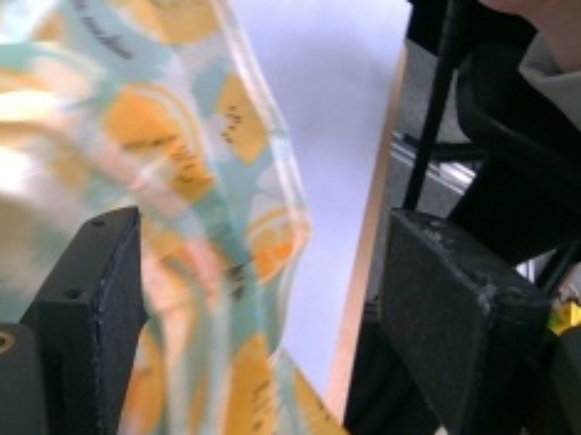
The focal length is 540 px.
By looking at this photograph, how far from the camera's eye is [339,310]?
0.882 feet

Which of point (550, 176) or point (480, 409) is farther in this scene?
point (550, 176)

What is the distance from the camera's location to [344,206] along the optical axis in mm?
301

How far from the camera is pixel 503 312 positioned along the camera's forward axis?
0.256 feet

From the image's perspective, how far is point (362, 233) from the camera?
0.299 m

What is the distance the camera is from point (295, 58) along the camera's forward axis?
333 millimetres

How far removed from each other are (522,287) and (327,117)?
25.3 cm

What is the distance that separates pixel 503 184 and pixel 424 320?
0.959 ft

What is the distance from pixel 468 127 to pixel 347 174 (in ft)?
0.258

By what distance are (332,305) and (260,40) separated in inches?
6.42

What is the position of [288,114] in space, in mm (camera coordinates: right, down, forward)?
(-3, -58, 309)

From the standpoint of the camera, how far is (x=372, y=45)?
0.375 metres

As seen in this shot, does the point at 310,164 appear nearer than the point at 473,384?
No

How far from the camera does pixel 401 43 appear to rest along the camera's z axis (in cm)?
39.2

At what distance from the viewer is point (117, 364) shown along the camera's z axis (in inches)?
3.33

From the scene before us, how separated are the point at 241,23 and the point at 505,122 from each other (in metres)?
0.162

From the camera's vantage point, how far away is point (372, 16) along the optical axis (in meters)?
0.390

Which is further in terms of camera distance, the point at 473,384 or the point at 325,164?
the point at 325,164

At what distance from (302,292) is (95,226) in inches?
6.72

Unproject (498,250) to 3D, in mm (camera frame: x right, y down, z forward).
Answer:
(145, 24, 406)

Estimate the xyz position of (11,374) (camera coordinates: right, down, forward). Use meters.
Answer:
(-0.034, 0.019, 0.061)
